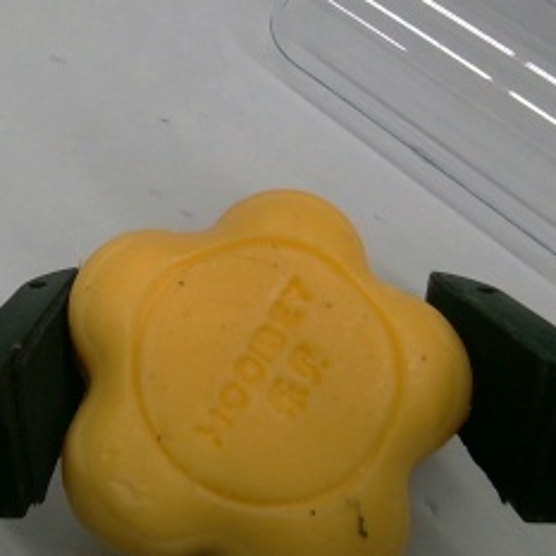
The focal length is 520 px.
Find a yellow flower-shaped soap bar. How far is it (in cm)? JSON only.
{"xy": [278, 373], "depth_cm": 6.4}
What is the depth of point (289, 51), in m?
0.151
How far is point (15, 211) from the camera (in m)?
0.122
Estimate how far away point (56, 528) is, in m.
0.095
